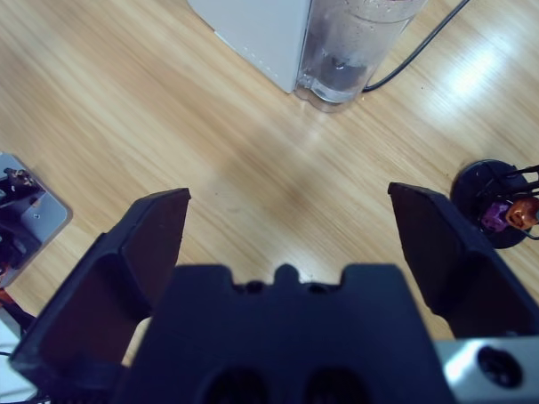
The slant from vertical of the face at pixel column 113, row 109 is 90 deg.
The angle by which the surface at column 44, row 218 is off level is 2 deg.
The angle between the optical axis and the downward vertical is 8 deg.
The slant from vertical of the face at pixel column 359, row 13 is 5 deg.
